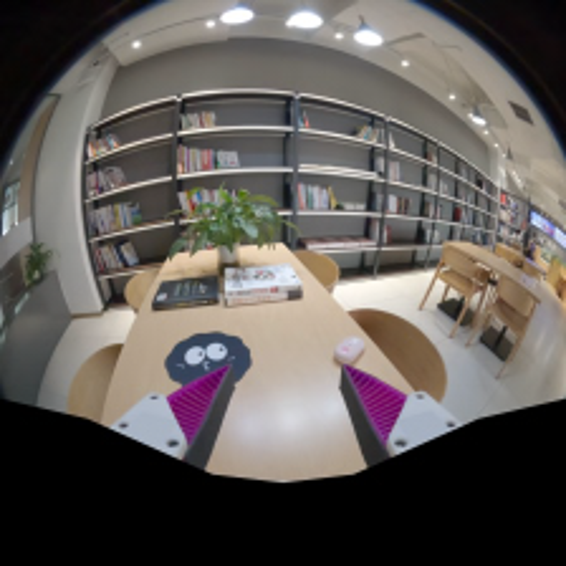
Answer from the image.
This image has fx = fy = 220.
From the camera's point of view, which is nearer: the dark mouse mat or the point at column 445, row 261? If something is missing from the image, reply unknown.
dark mouse mat
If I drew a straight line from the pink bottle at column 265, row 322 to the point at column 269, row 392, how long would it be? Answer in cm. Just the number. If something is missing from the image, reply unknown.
unknown
Find a dark book. Give the pixel, then the depth in cm. If something is missing from the image, reply unknown.
column 185, row 291, 74.2 cm
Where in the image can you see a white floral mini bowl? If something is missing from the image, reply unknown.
unknown
